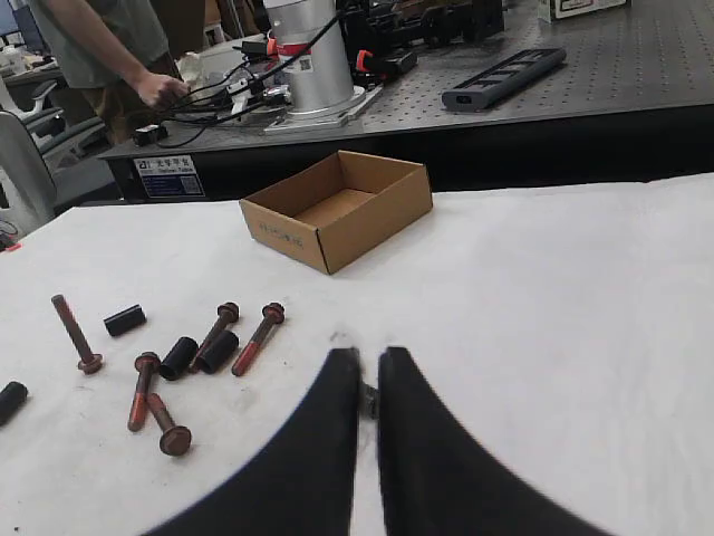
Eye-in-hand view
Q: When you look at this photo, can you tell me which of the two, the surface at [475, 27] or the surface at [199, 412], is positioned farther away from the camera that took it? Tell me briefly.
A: The surface at [475, 27], it's more distant.
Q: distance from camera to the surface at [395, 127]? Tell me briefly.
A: Its depth is about 28.2 inches.
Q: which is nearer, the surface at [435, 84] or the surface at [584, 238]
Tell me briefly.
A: Should be the surface at [584, 238].
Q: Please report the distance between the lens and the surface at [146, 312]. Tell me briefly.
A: Close to 21.1 inches.
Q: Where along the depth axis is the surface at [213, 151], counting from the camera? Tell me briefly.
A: 32.4 inches from the camera.
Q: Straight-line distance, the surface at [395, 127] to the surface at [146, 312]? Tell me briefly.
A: approx 15.0 inches
